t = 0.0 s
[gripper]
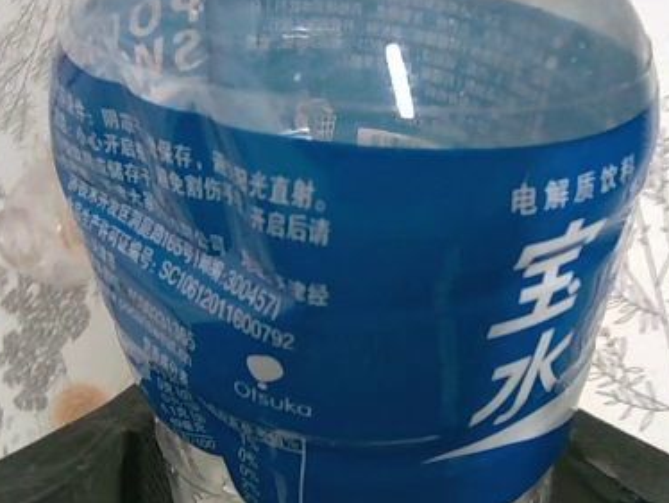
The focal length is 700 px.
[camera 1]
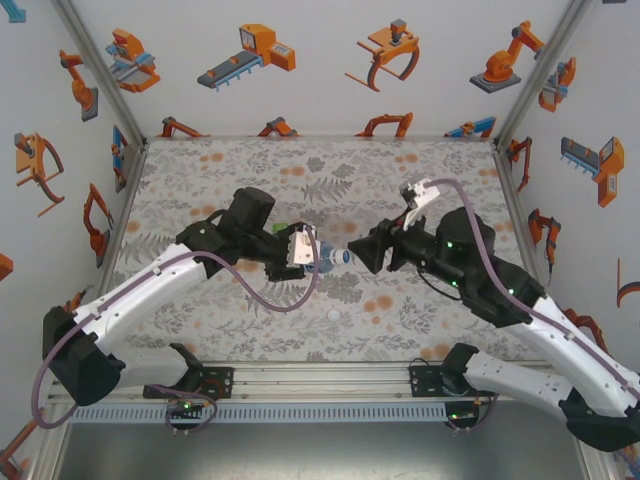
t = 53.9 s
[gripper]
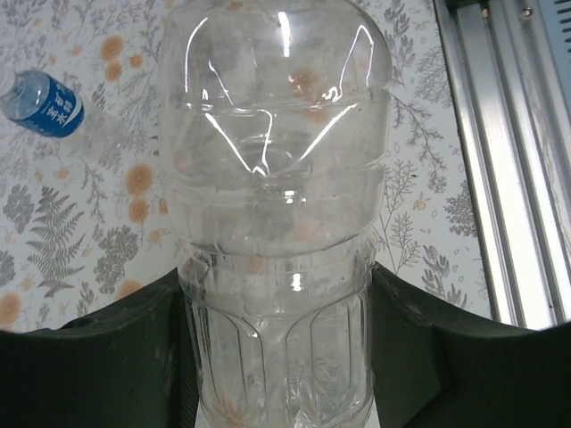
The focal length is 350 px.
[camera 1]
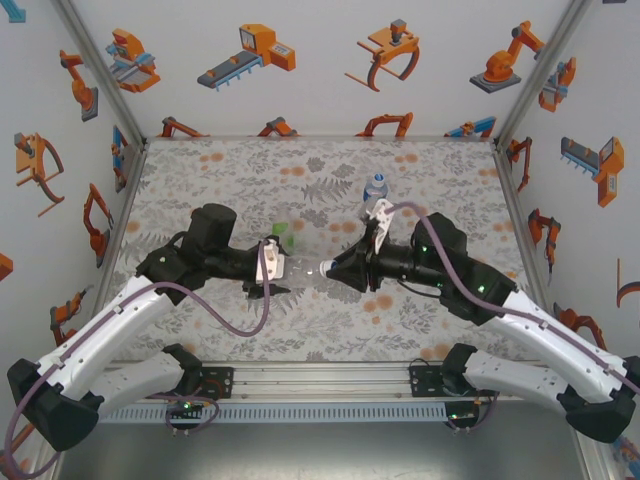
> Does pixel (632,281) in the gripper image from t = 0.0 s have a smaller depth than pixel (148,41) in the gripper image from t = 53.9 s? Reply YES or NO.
YES
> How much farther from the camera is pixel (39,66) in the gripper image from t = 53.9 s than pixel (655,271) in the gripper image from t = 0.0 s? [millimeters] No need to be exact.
240
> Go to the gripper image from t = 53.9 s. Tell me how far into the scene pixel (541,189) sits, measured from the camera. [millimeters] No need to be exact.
311
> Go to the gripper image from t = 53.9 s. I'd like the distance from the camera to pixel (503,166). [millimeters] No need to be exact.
324
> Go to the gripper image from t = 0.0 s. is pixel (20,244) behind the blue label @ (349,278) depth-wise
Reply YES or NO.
YES
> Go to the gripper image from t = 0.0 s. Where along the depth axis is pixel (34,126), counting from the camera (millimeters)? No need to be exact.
403
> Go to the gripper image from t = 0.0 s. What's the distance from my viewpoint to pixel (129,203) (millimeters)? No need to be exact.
67
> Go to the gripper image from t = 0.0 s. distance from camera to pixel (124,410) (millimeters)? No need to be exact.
112
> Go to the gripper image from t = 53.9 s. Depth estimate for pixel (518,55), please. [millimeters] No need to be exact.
339
